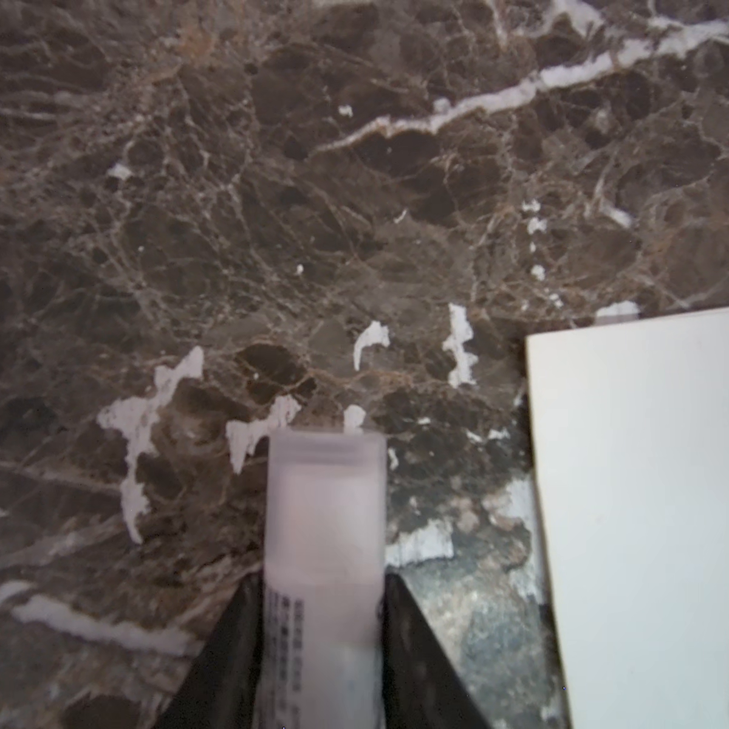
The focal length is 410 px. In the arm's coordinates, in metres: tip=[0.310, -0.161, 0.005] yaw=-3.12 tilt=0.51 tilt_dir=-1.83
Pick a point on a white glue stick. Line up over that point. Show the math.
White glue stick: at (320, 689)
Spot straight below the gripper: (315, 599)
Error right in the image ≈ -0.002 m
Error up in the image ≈ -0.006 m
Image right, in the arm's axes = (cos(yaw), sin(yaw)) = (cos(-3.12), sin(-3.12)) = (-1.000, -0.022)
Image up, in the arm's axes = (-sin(yaw), cos(yaw)) = (0.022, -1.000)
Move = error right × image right + error up × image up = -0.002 × (-1.000, -0.022) + (-0.006) × (0.022, -1.000) = (0.002, 0.006) m
Target = tip + move = (0.310, -0.161) + (0.002, 0.006) = (0.312, -0.155) m
Length of the move = √(0.002² + 0.006²) = 0.006 m
Lined up to begin with (within 0.02 m)? 0.006 < 0.02, so yes
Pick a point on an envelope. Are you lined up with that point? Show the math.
Envelope: at (713, 590)
Spot straight below the gripper: (315, 599)
Error right in the image ≈ 0.116 m
Error up in the image ≈ -0.010 m, after correcting for the viewing angle (in raw pixels, the point is above the landing spot)
Image right, in the arm's axes = (cos(yaw), sin(yaw)) = (cos(-3.12), sin(-3.12)) = (-1.000, -0.022)
Image up, in the arm's axes = (-sin(yaw), cos(yaw)) = (0.022, -1.000)
Move = error right × image right + error up × image up = 0.116 × (-1.000, -0.022) + (-0.010) × (0.022, -1.000) = (-0.116, 0.007) m
Target = tip + move = (0.310, -0.161) + (-0.116, 0.007) = (0.194, -0.154) m
Length of the move = √((-0.116)² + 0.007²) = 0.116 m
Lined up (within 0.02 m)? 0.116 ≥ 0.02, so no
